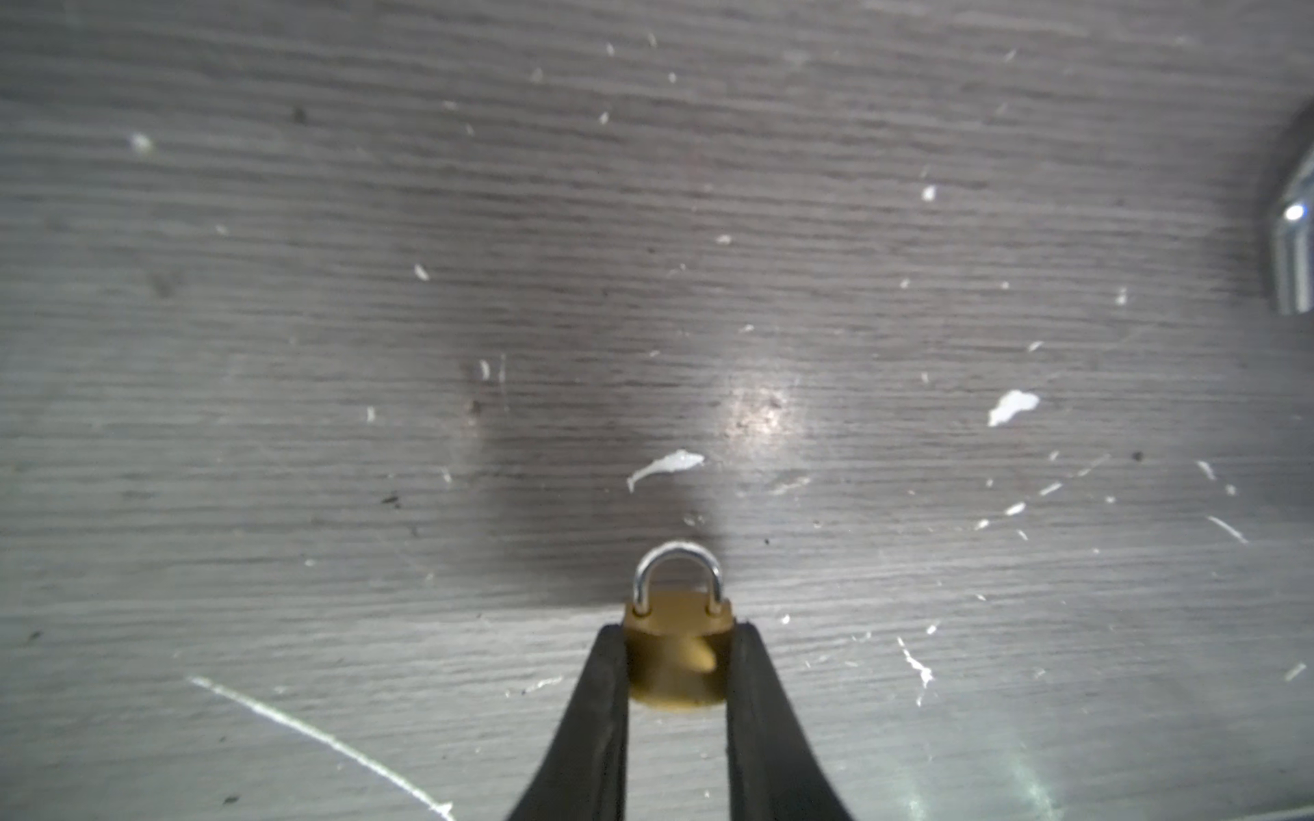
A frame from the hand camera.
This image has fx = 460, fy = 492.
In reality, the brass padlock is 2.1cm wide.
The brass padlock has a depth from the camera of 8.8cm.
